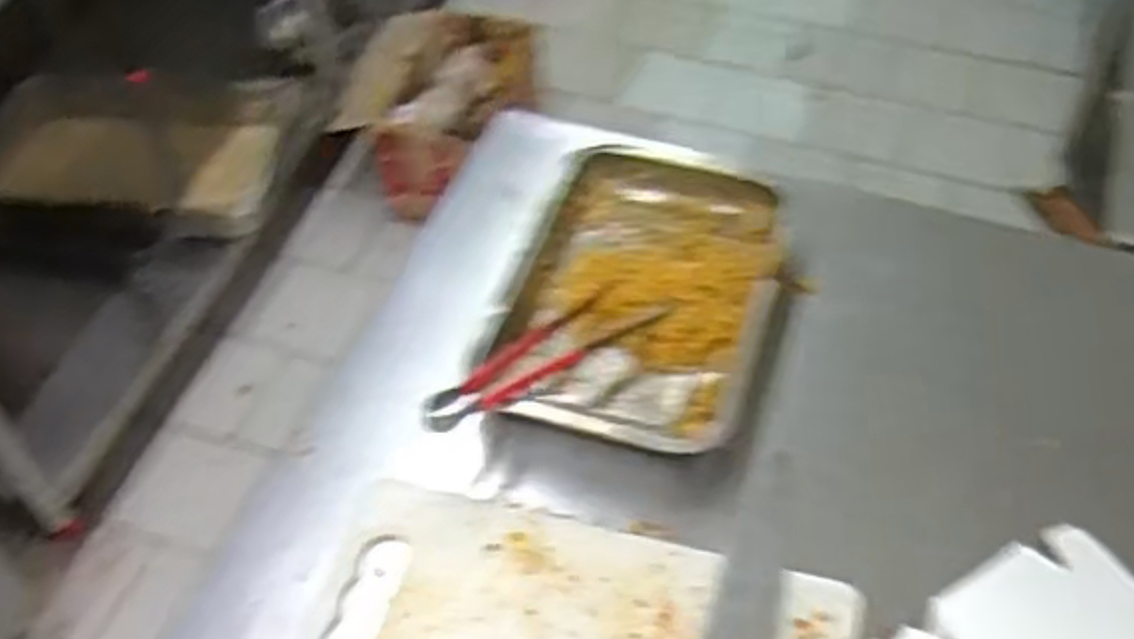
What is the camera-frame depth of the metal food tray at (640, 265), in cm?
98.4
